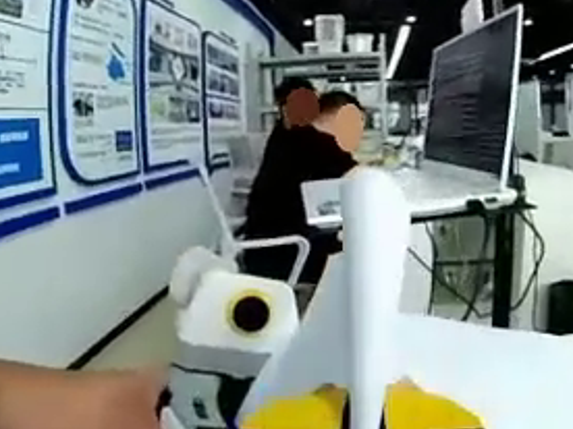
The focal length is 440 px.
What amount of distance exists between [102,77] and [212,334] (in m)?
2.145

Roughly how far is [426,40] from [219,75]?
8.420 ft

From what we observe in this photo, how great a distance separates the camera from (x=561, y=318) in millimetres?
1475

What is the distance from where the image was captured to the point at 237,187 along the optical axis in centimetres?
379.2

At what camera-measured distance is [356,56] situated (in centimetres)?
441.3

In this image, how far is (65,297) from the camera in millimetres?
1774

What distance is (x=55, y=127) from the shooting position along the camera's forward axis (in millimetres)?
1705

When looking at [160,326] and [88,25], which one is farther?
[160,326]

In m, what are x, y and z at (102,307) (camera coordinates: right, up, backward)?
(-0.949, -0.477, -2.063)

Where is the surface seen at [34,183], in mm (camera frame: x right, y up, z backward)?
(-1050, 110, -1586)

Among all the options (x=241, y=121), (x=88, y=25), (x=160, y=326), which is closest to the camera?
(x=88, y=25)

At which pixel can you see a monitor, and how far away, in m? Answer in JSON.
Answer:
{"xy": [480, 92], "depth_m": 0.558}

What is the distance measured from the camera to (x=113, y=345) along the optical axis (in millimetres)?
2088

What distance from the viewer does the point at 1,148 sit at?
1380 millimetres

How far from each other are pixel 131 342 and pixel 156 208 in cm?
91.0

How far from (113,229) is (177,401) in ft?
7.068

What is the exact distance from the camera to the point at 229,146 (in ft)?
12.636

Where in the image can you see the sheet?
(370, 247)

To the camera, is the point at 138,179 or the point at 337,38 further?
the point at 337,38
